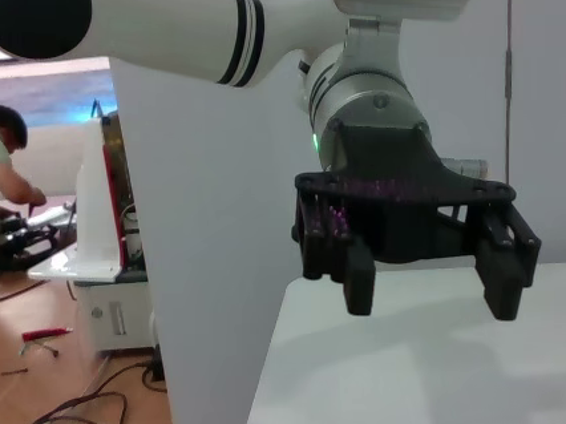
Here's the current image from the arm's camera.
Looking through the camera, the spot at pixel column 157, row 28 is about 17 inches away.
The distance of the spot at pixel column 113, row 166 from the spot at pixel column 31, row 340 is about 37 inches.
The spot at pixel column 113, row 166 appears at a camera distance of 76 inches.
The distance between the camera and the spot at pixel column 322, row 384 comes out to 22 inches.
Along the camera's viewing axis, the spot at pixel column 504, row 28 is 29 inches out.
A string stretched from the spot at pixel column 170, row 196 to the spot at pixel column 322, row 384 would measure 14 inches.
